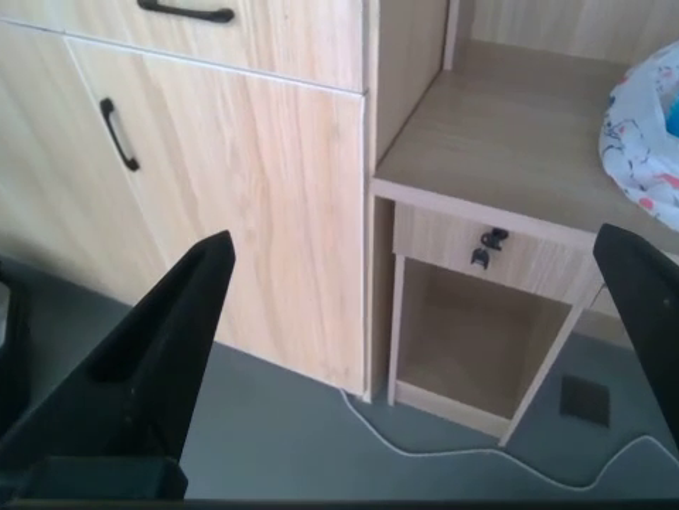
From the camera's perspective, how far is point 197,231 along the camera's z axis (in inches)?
32.91

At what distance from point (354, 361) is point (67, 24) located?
0.70 metres

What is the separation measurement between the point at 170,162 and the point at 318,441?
65.7 cm

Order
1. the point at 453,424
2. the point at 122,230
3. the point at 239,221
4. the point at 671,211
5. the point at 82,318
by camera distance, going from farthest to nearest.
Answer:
the point at 82,318 → the point at 453,424 → the point at 122,230 → the point at 239,221 → the point at 671,211

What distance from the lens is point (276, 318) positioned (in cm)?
93.5

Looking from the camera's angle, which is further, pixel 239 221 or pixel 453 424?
pixel 453 424

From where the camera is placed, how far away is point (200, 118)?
654 mm

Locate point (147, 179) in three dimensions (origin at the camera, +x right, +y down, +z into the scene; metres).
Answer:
(-0.309, -0.121, 0.794)

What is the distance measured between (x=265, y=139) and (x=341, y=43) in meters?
0.18

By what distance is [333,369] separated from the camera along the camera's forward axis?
3.231 feet

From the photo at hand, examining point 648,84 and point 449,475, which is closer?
point 648,84

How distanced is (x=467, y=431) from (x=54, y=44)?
1.03m

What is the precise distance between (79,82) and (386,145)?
450mm

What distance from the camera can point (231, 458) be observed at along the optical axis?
1016 millimetres

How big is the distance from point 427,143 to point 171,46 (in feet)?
1.13

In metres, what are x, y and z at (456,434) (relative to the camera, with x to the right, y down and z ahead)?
(0.264, 0.404, 1.034)

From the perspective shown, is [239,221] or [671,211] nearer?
[671,211]

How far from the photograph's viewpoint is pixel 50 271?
123.6 centimetres

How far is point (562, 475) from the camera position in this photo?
3.205 feet

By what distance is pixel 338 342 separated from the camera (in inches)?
35.62

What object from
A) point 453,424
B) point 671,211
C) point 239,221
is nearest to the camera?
point 671,211

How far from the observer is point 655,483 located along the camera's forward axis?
3.146ft

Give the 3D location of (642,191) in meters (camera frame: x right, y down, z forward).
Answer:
(0.355, -0.073, 0.531)
